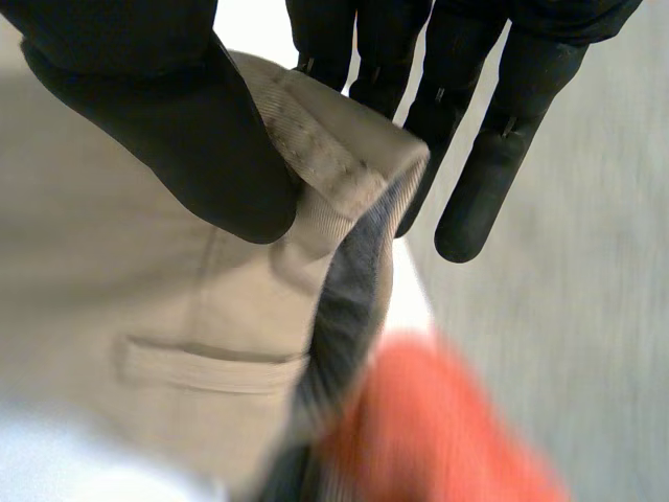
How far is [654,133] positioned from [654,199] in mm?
73

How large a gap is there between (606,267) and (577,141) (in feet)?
0.510

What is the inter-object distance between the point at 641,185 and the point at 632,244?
68 mm

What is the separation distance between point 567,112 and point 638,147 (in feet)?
0.283

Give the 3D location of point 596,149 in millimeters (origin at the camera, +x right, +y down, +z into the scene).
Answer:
(314, -116, 482)

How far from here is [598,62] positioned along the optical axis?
468mm

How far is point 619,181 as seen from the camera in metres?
0.476

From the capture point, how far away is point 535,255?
0.530 metres

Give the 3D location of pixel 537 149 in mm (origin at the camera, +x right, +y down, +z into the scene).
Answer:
(258, -123, 511)

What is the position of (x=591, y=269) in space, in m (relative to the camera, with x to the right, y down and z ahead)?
(0.320, 0.027, 0.502)

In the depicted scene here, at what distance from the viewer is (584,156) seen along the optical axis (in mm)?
488

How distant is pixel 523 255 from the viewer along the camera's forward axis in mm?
537

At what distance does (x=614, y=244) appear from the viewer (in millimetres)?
487

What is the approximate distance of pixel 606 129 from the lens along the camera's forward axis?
0.474 meters

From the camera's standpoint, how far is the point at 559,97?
1.612 ft

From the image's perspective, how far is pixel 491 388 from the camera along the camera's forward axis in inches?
22.84
